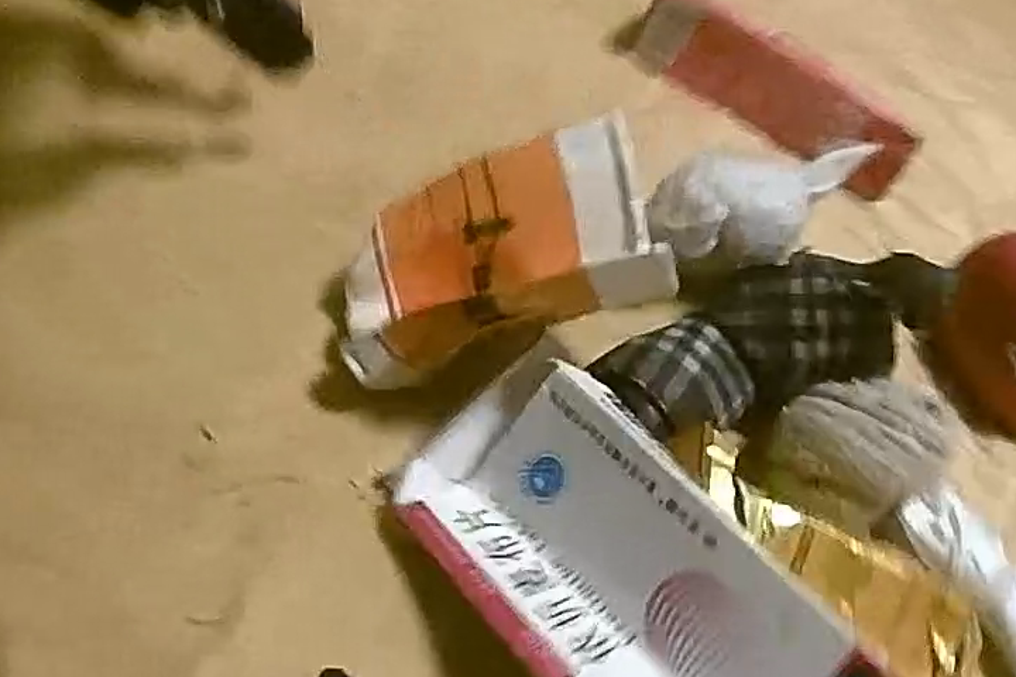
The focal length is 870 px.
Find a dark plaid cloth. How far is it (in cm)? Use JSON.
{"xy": [789, 327], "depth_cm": 24.4}
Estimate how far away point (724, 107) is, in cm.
35.5
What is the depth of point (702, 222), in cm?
25.9
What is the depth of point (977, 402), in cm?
32.6
